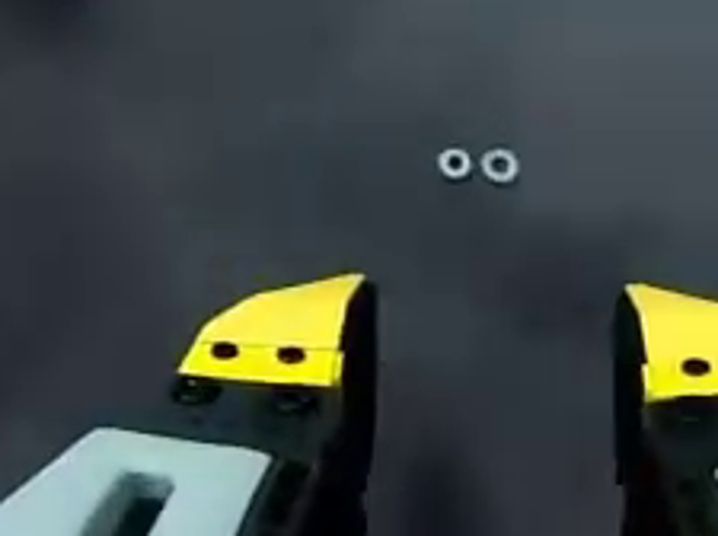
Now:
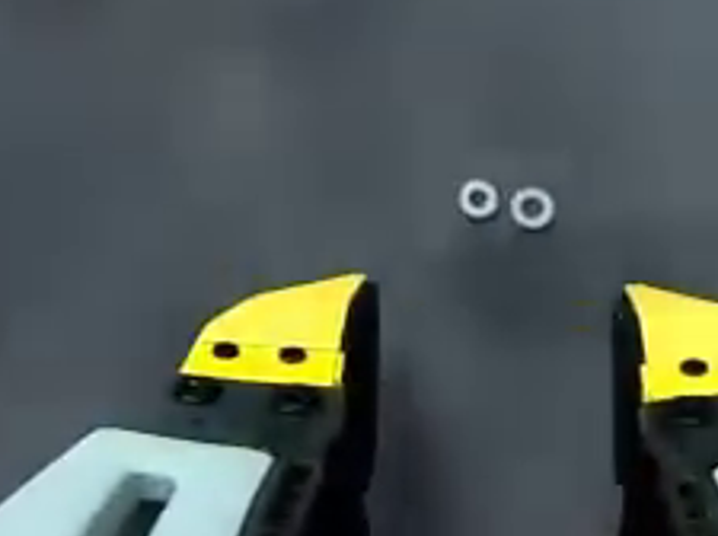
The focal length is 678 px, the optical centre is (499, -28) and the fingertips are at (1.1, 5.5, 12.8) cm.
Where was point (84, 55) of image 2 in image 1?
[89, 106]
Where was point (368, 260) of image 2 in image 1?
[362, 263]
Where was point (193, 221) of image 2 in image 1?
[194, 247]
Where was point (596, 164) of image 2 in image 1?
[553, 160]
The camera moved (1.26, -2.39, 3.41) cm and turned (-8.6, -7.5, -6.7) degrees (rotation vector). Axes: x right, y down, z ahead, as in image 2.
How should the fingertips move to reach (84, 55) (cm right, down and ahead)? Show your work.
Match in image 1: (89, 106)
Lens distortion: significant, but it mostly cancels in the depth
Corrected for the turn = (89, 106) rotated by (8.6, 7.5, 6.7) degrees = (200, -42)
Parallax in x = 200 - 84 = 116 px
Pixels from centre = 200 - 499 = -299 px
Depth = (focal length * move right - pixels from centre * move ahead) / parallax = (678 * 1.26 - (-299) * 3.41) / 116 = (854.28 - (-1019.59)) / 116 = 1873.87 / 116 = 16.2 cm
Right of the camera ≈ -11.6 cm
Down from the camera ≈ 2.3 cm
Offset = (right, down, depth) - fingertips = (-11.6, 2.3, 16.2) - (1.1, 5.5, 12.8) = (-12.7, -3.2, 3.4) cm
Would closing now pinch that exact spot? no
